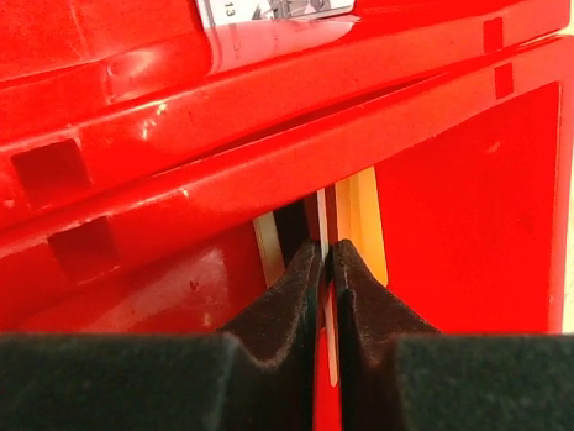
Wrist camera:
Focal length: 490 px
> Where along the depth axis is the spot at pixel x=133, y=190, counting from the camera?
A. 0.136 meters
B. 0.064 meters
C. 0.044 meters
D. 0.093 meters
B.
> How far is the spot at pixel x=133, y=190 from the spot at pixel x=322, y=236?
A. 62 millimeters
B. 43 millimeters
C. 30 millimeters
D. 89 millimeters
D.
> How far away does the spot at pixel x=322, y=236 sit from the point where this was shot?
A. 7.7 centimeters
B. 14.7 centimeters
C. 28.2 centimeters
B.
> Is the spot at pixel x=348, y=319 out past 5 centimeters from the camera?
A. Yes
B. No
A.
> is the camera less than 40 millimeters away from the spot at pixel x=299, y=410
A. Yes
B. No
B.
